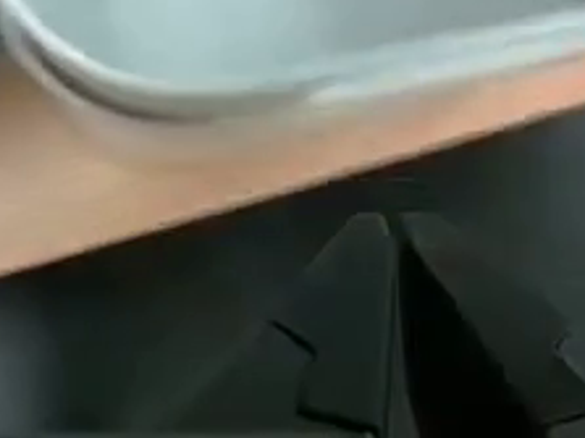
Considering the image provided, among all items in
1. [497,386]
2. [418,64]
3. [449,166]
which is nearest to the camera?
[497,386]

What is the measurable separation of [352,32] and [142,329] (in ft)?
0.542

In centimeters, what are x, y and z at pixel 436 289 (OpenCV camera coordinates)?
(1.5, 0.7, 8.7)

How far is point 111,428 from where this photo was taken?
328mm

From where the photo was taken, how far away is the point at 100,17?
20.0 centimetres

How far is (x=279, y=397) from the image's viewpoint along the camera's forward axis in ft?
0.215

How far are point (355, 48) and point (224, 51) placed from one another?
0.033m

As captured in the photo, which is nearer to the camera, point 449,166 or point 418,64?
point 418,64

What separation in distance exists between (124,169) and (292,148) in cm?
4.0

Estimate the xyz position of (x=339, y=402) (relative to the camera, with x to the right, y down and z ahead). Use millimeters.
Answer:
(4, 13, 65)

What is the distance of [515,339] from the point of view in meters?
0.074

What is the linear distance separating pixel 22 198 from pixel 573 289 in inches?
10.21

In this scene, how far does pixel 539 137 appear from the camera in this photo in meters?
0.380

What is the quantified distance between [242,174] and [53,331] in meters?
0.153

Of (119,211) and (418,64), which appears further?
(119,211)

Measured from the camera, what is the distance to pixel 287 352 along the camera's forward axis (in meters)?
0.072

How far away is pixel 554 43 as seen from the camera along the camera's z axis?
148mm

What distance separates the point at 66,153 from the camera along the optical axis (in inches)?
7.71

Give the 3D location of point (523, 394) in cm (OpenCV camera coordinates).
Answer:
(1.8, 1.3, 6.6)

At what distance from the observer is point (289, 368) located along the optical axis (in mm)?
70

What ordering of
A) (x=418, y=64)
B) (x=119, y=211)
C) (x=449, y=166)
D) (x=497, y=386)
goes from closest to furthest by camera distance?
(x=497, y=386), (x=418, y=64), (x=119, y=211), (x=449, y=166)

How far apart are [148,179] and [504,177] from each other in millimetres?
216
